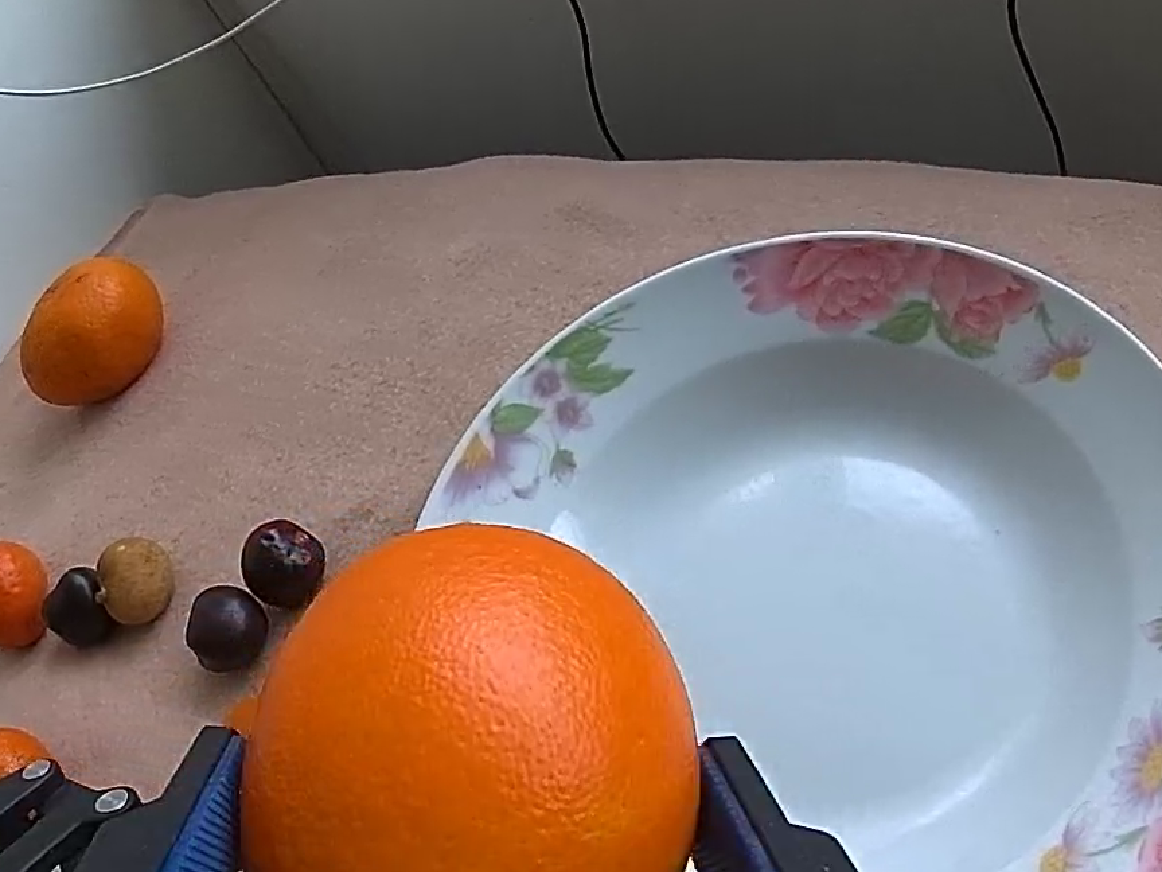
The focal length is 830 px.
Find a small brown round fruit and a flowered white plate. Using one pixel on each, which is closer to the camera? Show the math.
Small brown round fruit: at (131, 568), depth ~ 25.6 cm
Flowered white plate: at (938, 544), depth ~ 15.9 cm
Compare the depths: 15.9 < 25.6
Closer to the camera: flowered white plate
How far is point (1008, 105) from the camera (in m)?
0.284
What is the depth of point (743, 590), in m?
0.177
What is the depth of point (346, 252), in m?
0.332
